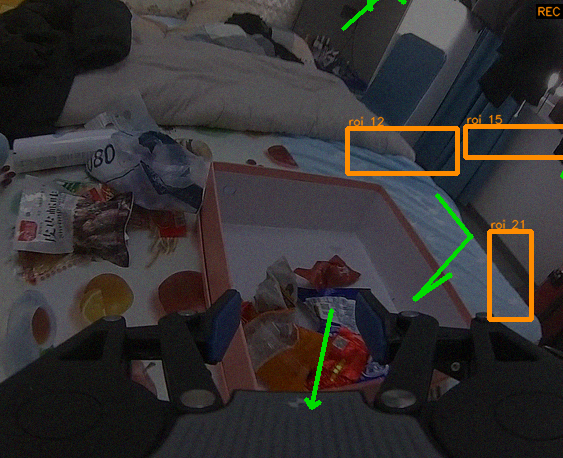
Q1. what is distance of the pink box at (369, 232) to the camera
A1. 23.8 in.

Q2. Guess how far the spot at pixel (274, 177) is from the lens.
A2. 20.2 in.

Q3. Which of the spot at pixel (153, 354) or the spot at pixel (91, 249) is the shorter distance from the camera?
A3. The spot at pixel (153, 354).

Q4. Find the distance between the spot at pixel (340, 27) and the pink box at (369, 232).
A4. 74.1 in.

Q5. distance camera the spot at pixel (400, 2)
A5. 61.3 in.

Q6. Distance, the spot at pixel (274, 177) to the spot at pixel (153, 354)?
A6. 17.2 in.

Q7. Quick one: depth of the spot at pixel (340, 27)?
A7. 75.8 in.

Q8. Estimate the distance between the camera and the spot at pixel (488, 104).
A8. 73.3 in.

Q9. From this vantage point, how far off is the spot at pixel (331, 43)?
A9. 78.0 in.

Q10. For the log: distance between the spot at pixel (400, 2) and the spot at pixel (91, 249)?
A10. 78.2 in.

